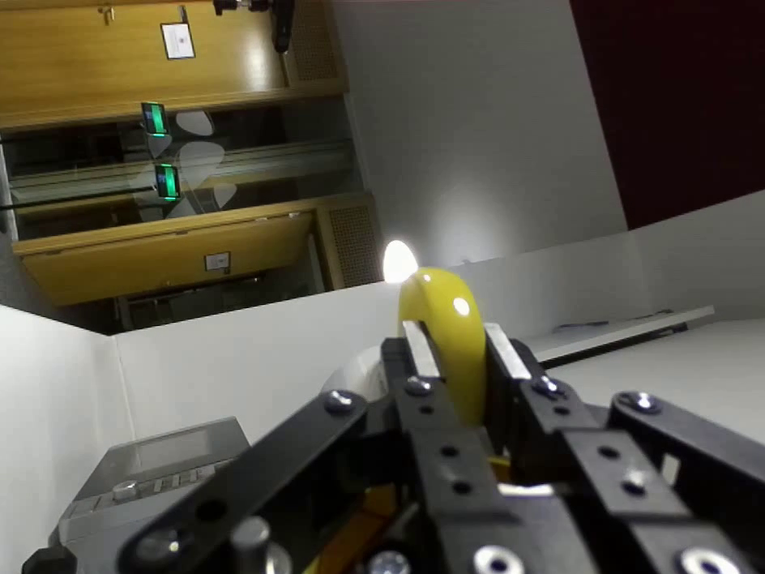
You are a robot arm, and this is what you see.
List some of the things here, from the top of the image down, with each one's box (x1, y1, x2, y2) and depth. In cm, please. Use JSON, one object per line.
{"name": "green exit sign", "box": [141, 102, 169, 136], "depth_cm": 384.8}
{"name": "green exit sign", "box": [155, 165, 181, 201], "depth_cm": 385.6}
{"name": "wooden door", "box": [23, 213, 313, 306], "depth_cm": 443.7}

